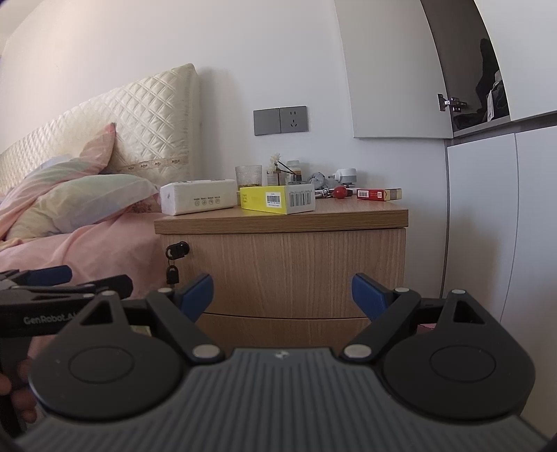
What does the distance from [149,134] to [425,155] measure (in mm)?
870

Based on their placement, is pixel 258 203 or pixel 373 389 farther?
pixel 258 203

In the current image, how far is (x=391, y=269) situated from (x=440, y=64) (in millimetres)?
760

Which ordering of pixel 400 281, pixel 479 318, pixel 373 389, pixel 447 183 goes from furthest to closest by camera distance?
pixel 447 183, pixel 400 281, pixel 479 318, pixel 373 389

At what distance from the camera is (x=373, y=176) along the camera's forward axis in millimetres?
764

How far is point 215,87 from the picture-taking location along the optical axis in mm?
787

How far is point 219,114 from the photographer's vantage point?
79.9 centimetres

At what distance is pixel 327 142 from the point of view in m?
0.77

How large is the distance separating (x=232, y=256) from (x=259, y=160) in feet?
1.58

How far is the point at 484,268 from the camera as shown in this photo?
516mm

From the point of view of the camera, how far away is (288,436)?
0.104 ft

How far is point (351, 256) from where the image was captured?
1.162ft

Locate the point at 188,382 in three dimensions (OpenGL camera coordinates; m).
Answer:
(-0.020, -0.036, -0.044)

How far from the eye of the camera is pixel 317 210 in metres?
0.38

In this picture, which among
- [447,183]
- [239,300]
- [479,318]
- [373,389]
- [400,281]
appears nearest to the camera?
[373,389]

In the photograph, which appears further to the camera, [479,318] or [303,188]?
[303,188]

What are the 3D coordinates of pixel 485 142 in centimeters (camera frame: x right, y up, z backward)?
(50.8, 18.3, -48.6)

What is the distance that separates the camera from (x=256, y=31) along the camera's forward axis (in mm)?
738

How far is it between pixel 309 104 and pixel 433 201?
1.674 ft

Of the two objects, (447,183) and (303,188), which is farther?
(447,183)

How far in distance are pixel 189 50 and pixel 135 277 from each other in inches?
32.17

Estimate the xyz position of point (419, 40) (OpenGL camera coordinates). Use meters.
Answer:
(0.465, 0.596, -0.642)

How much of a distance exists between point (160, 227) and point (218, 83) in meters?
0.61
